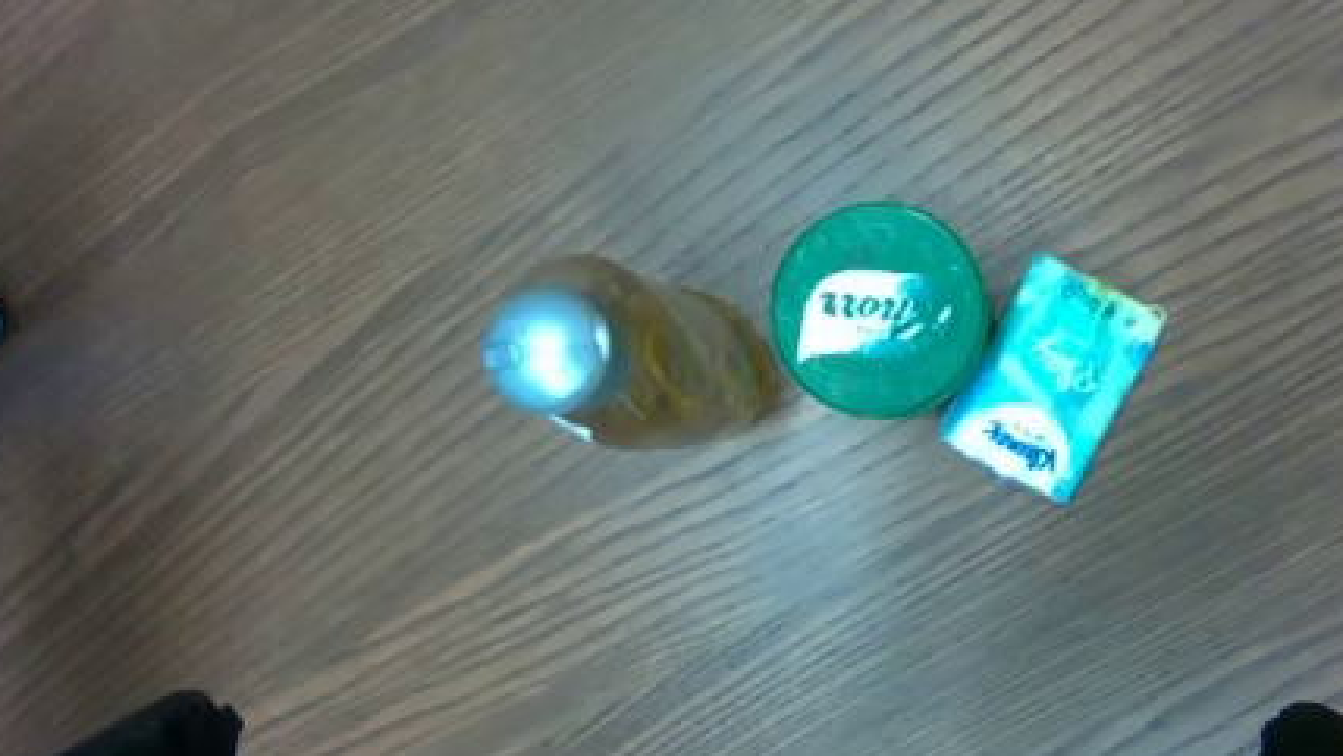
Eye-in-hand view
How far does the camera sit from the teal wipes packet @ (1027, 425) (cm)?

35.2 cm

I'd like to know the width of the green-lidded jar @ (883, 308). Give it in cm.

6.3 cm

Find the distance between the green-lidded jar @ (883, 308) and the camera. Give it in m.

0.299 m

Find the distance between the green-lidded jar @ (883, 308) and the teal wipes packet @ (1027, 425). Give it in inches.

3.3 in

